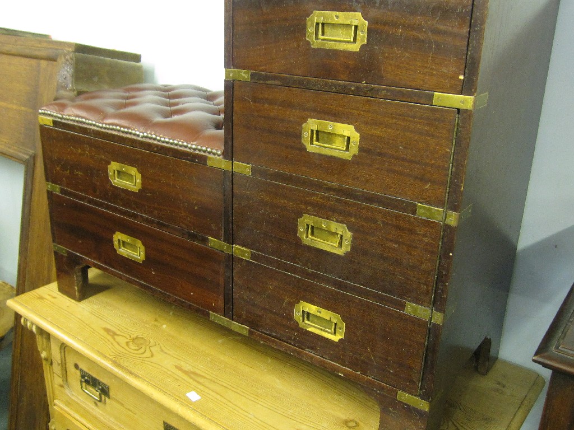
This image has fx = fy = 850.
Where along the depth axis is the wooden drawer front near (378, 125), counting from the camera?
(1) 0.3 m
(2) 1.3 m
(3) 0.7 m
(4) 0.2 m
2
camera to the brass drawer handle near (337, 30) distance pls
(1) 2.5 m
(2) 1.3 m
2
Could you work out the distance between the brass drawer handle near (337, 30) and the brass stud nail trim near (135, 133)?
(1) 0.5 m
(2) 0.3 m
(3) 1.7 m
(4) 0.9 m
1
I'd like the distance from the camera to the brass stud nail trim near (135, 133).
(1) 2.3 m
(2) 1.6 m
2
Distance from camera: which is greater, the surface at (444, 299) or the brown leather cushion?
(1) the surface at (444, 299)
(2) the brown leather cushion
2
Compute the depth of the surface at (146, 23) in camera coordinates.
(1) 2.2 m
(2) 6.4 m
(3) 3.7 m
1
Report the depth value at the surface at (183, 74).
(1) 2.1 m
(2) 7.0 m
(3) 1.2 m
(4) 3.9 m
1
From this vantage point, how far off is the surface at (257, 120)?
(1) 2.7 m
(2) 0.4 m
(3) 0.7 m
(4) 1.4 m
4
